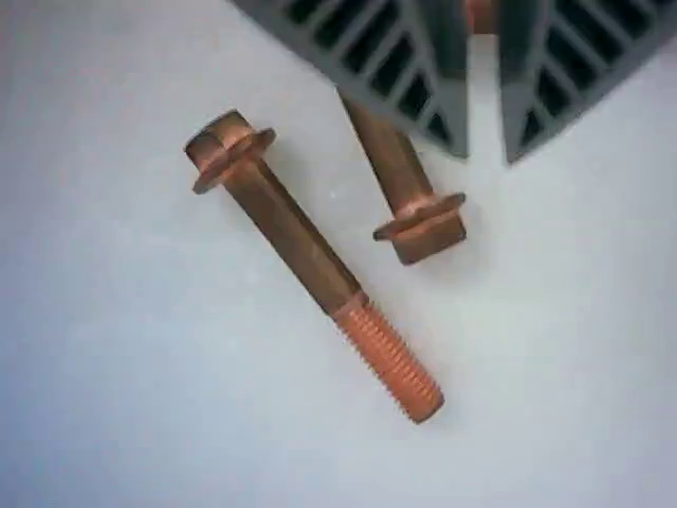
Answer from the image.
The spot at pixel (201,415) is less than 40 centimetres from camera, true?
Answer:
yes
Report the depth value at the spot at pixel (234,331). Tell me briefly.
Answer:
Around 22.7 centimetres.
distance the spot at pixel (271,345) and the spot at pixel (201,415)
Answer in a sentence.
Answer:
My estimate is 4.4 centimetres.
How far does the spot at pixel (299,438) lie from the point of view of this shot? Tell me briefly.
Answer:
Close to 22.1 centimetres.
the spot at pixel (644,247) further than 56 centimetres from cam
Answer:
no
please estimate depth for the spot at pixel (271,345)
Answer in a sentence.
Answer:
It's roughly 22.7 centimetres from the lens.
